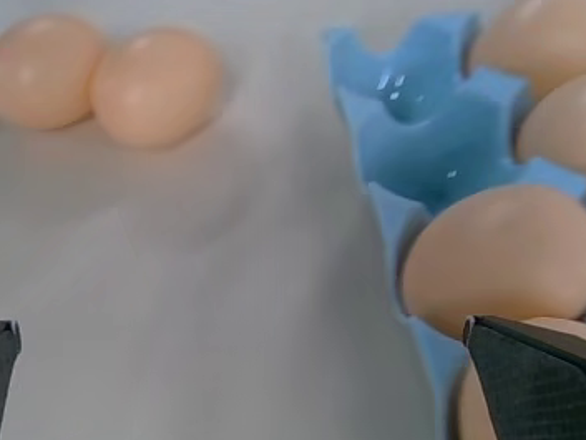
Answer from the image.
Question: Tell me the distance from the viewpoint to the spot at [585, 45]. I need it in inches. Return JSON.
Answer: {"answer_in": 9.1}

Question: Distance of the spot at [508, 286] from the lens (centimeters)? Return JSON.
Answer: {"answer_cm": 16.2}

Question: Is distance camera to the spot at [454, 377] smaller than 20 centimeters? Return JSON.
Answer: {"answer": true}

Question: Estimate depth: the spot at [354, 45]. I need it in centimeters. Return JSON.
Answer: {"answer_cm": 24.7}

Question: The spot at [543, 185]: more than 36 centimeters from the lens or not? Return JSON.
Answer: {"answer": false}

